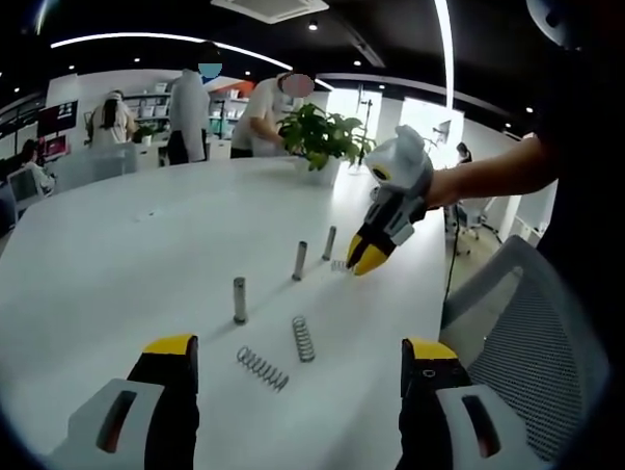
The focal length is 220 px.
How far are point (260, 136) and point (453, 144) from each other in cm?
439.0

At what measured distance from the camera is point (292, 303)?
265 millimetres

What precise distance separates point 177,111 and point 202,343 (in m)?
1.440

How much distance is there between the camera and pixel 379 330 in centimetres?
24.4

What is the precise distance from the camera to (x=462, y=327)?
0.826 feet

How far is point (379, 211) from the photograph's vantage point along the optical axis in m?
0.302

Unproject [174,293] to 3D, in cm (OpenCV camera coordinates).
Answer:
(-17.4, 7.4, 23.3)

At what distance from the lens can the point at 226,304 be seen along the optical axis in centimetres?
24.1

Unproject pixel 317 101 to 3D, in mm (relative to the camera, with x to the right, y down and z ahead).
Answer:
(160, -3714, 5312)

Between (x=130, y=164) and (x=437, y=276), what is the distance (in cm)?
128.9

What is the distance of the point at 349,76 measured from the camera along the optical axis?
164.44 inches

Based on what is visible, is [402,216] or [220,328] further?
[402,216]

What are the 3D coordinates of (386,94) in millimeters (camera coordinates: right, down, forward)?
(1828, -3407, 4317)

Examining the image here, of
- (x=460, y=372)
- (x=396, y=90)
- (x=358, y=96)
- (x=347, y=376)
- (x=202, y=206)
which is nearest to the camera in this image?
(x=460, y=372)

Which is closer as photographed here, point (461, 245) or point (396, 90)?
point (461, 245)

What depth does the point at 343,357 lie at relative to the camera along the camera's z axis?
0.666 feet

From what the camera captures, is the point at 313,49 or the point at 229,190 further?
the point at 313,49

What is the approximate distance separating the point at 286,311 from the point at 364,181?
105.3cm

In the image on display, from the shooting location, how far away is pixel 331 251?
1.217ft

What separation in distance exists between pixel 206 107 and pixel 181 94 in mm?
218

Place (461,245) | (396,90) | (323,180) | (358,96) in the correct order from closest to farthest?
1. (323,180)
2. (461,245)
3. (396,90)
4. (358,96)

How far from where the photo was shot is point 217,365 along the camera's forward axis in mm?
166

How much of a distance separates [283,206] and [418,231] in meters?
0.394
